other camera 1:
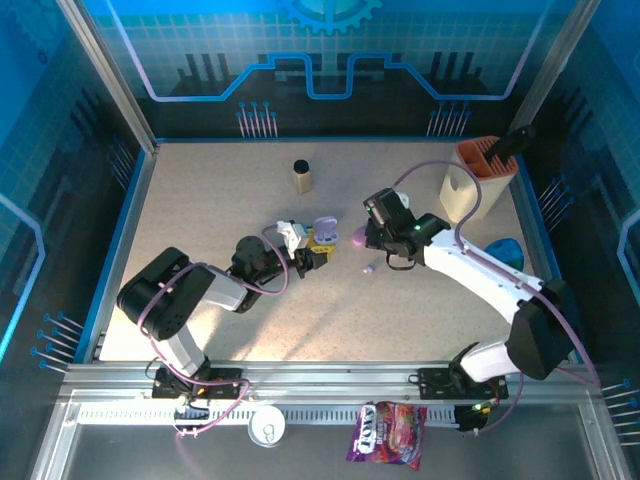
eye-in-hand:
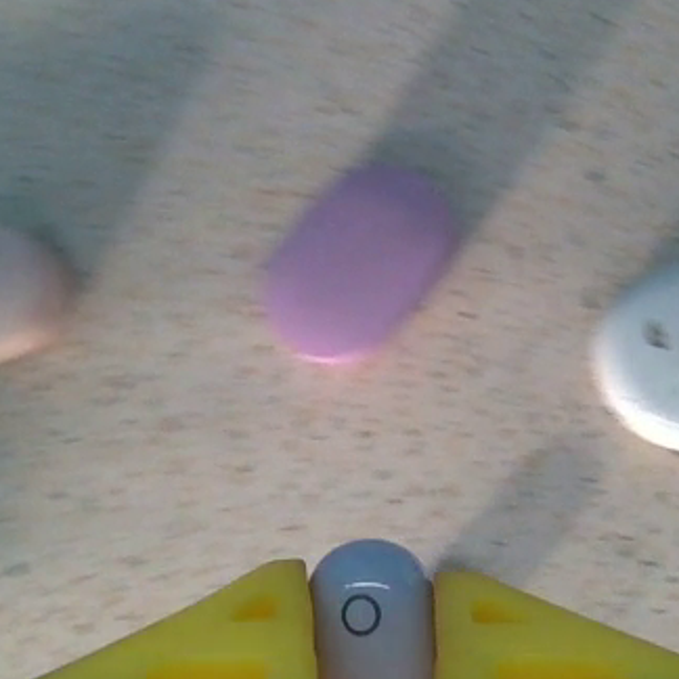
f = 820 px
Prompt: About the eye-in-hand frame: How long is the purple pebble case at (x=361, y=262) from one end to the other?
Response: Estimated 59 millimetres.

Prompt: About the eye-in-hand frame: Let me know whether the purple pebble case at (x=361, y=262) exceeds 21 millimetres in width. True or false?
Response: true

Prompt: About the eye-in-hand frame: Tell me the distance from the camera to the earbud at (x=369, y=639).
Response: Maybe 85 millimetres.

